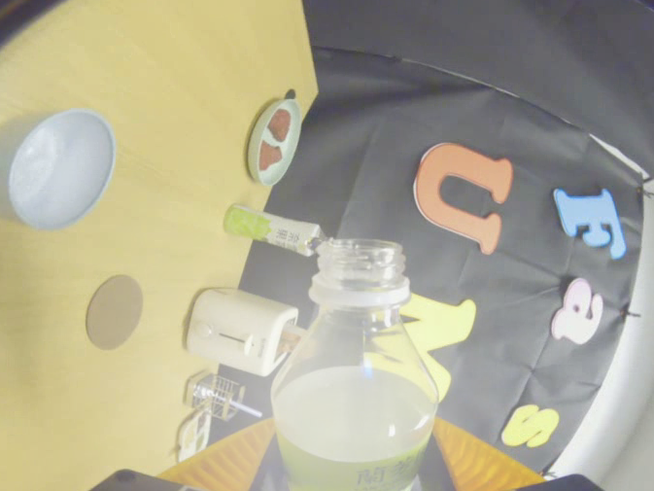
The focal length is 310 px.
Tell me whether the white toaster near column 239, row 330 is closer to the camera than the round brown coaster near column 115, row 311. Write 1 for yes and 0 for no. 0
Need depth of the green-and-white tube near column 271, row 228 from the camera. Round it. 55 cm
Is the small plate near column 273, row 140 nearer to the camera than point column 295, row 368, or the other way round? point column 295, row 368
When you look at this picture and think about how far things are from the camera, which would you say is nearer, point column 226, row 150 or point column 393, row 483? point column 393, row 483
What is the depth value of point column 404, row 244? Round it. 80 cm
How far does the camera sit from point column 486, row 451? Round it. 8 cm
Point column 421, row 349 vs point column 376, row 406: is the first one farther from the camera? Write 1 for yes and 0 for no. 1
